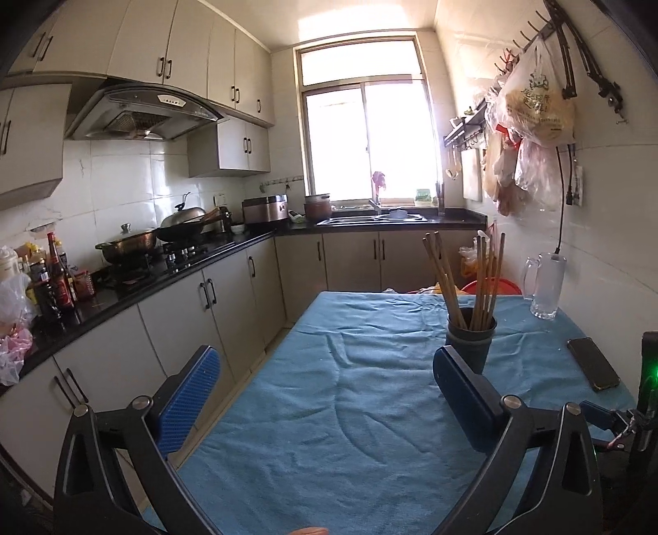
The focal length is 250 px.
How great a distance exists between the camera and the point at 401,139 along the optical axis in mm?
1881

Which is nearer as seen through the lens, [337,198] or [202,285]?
[202,285]

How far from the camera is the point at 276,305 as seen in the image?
180.8 cm

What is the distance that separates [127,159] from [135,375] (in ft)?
3.885

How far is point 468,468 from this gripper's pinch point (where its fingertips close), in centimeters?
26.1

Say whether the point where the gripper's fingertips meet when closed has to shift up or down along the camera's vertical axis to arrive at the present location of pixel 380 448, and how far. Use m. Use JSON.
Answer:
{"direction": "down", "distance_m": 0.179}

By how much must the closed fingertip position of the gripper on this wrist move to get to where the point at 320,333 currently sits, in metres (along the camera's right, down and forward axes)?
(-0.014, 0.091, 0.401)

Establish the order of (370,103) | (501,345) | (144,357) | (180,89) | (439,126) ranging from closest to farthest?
(501,345) < (144,357) < (180,89) < (439,126) < (370,103)

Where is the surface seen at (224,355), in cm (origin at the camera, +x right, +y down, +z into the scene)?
(-54.3, 42.9, 120.7)

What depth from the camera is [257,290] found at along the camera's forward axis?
155.5 cm

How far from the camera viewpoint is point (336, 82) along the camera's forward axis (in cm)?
183.0

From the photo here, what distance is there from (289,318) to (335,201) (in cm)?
109.9

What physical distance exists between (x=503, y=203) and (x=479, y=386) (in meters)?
1.244

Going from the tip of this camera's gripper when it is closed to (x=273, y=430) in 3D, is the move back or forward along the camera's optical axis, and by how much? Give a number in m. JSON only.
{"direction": "forward", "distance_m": 0.158}

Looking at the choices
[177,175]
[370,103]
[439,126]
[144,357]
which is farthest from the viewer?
[370,103]

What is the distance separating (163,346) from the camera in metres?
0.818

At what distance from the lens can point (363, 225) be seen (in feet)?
5.161

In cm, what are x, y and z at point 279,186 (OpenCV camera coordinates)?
(-43.4, -80.3, 218.6)

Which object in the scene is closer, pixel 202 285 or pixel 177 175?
pixel 202 285

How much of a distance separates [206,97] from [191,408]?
5.464 ft

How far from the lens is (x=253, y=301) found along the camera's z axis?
1.512 metres

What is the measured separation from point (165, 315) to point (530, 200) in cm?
155.1

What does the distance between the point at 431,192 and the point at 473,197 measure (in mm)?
491

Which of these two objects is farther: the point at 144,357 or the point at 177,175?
the point at 177,175

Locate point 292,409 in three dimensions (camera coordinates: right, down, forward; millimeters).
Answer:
(-51, 195, 328)

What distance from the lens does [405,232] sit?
4.964 ft

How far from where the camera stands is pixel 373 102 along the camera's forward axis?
1.833m
